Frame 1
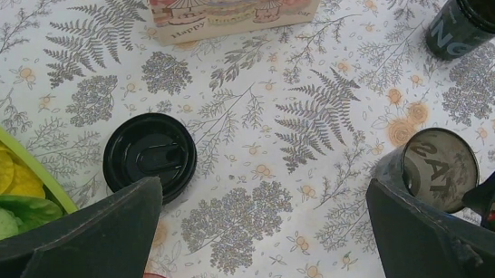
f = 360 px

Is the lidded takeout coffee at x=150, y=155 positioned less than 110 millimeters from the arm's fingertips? no
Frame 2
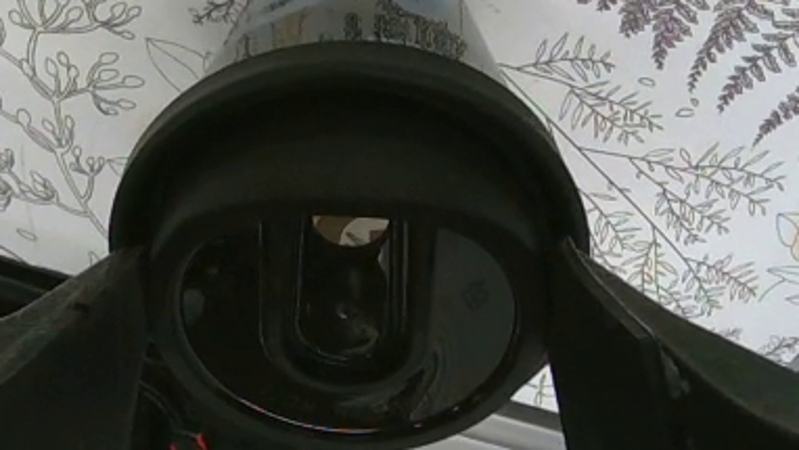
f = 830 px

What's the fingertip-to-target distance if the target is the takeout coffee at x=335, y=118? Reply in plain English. Straight-line range from the fingertips to the takeout coffee at x=335, y=118: 31 millimeters.
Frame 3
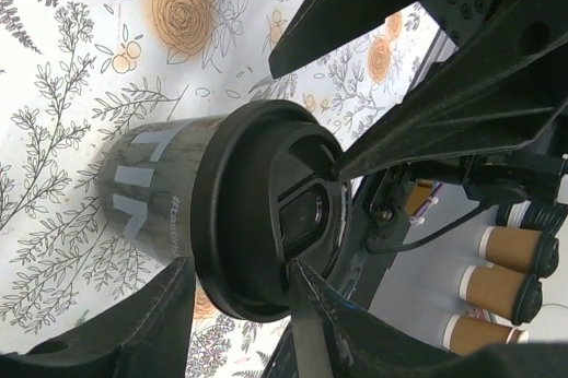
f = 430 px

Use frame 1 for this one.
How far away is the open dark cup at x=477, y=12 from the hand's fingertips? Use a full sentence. The open dark cup at x=477, y=12 sits 436 millimeters from the gripper's fingertips.
